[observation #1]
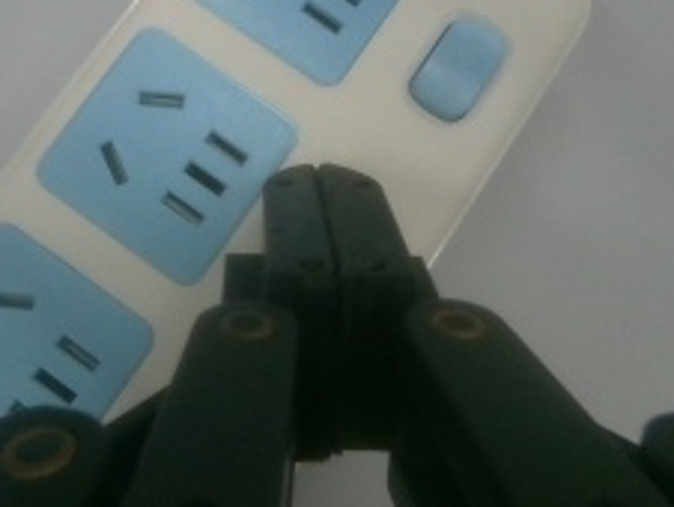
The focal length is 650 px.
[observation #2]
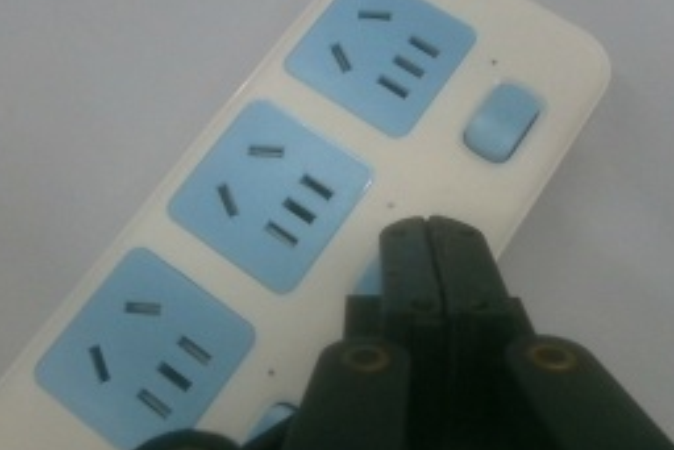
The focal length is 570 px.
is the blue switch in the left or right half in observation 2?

Right

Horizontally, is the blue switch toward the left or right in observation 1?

Right

